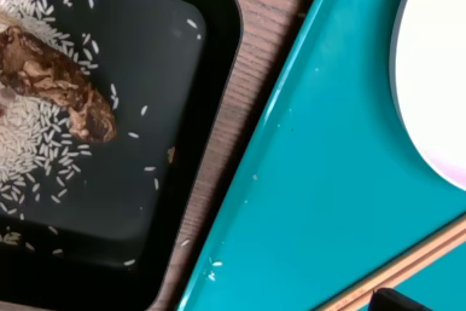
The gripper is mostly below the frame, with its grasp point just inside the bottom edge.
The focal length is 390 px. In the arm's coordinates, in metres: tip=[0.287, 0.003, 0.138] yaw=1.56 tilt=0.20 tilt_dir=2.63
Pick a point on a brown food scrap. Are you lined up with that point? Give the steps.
Brown food scrap: pixel (33, 68)
Where the gripper would land: (156, 155)
Gap right in the image ≈ -0.061 m
Gap up in the image ≈ 0.050 m
Image right, in the arm's axes = (cos(yaw), sin(yaw)) = (cos(1.56), sin(1.56)) = (0.011, 1.000)
Image up, in the arm's axes = (-sin(yaw), cos(yaw)) = (-1.000, 0.011)
Move = gap right × image right + gap up × image up = -0.061 × (0.011, 1.000) + 0.050 × (-1.000, 0.011) = (-0.051, -0.060) m
New position = tip + move = (0.287, 0.003) + (-0.051, -0.060) = (0.236, -0.057) m
Length of the move = √((-0.051)² + (-0.060)²) = 0.079 m
Lined up (within 0.02 m)? 0.079 ≥ 0.02, so no
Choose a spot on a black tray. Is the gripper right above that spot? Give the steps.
Black tray: pixel (116, 218)
Where the gripper would land: (156, 155)
Gap right in the image ≈ -0.026 m
Gap up in the image ≈ -0.040 m
Image right, in the arm's axes = (cos(yaw), sin(yaw)) = (cos(1.56), sin(1.56)) = (0.011, 1.000)
Image up, in the arm's axes = (-sin(yaw), cos(yaw)) = (-1.000, 0.011)
Move = gap right × image right + gap up × image up = -0.026 × (0.011, 1.000) + (-0.040) × (-1.000, 0.011) = (0.040, -0.026) m
New position = tip + move = (0.287, 0.003) + (0.040, -0.026) = (0.327, -0.023) m
Length of the move = √(0.040² + (-0.026)²) = 0.048 m
Lined up (within 0.02 m)? 0.048 ≥ 0.02, so no
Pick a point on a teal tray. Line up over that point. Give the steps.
Teal tray: pixel (337, 199)
Where the gripper would land: (156, 155)
Gap right in the image ≈ 0.115 m
Gap up in the image ≈ -0.031 m
Image right, in the arm's axes = (cos(yaw), sin(yaw)) = (cos(1.56), sin(1.56)) = (0.011, 1.000)
Image up, in the arm's axes = (-sin(yaw), cos(yaw)) = (-1.000, 0.011)
Move = gap right × image right + gap up × image up = 0.115 × (0.011, 1.000) + (-0.031) × (-1.000, 0.011) = (0.032, 0.115) m
New position = tip + move = (0.287, 0.003) + (0.032, 0.115) = (0.319, 0.118) m
Length of the move = √(0.032² + 0.115²) = 0.119 m
Lined up before moving (within 0.02 m)? 0.119 ≥ 0.02, so no
